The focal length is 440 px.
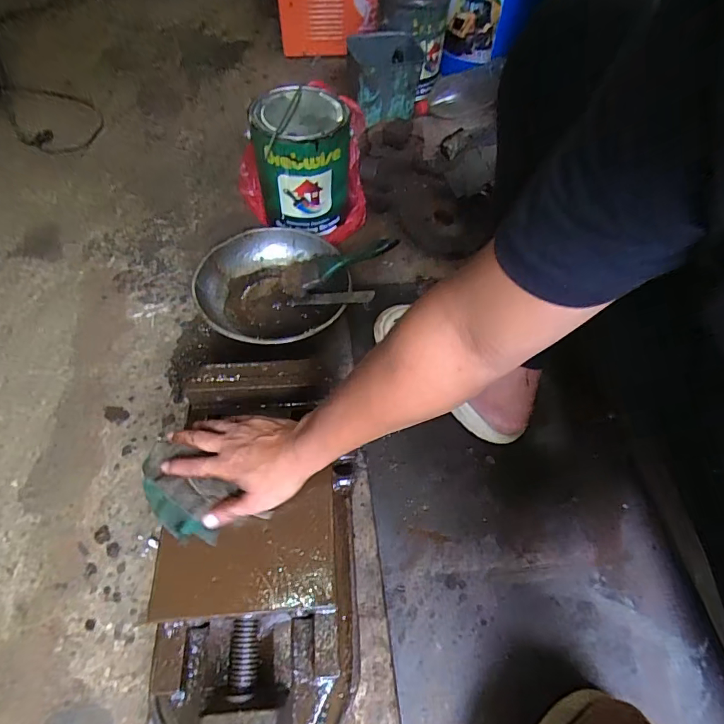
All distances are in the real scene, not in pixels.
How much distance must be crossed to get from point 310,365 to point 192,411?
0.17 metres

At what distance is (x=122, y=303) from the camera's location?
783 mm

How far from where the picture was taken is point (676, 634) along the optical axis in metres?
0.52

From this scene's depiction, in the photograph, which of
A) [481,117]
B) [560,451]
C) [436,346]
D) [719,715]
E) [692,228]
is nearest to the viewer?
[692,228]

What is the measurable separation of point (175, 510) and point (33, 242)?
0.73 m

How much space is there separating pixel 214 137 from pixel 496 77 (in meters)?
0.72

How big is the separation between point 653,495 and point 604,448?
0.282 feet

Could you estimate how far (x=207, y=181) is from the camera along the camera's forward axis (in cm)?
98.0

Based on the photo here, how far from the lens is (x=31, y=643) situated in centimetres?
50.6

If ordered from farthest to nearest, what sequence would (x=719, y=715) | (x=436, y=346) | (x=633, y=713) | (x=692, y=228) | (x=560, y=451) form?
1. (x=560, y=451)
2. (x=719, y=715)
3. (x=633, y=713)
4. (x=436, y=346)
5. (x=692, y=228)

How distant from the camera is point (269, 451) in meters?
0.45

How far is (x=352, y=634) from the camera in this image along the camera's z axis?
19.19 inches

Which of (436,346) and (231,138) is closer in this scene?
(436,346)

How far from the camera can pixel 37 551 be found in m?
0.56

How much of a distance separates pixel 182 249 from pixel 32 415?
1.268ft

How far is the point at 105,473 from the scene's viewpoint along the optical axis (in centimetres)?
61.4

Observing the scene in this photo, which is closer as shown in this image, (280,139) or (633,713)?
(633,713)

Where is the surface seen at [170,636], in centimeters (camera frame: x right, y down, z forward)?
(-19.3, 27.7, 44.5)

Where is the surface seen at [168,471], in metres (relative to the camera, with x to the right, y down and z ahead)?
(-0.210, 0.118, 0.478)

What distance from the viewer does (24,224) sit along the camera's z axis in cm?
92.2

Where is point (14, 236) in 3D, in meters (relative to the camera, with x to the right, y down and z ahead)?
(-0.717, -0.260, 0.914)

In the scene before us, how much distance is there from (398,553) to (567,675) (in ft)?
0.73

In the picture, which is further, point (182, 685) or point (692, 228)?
point (182, 685)
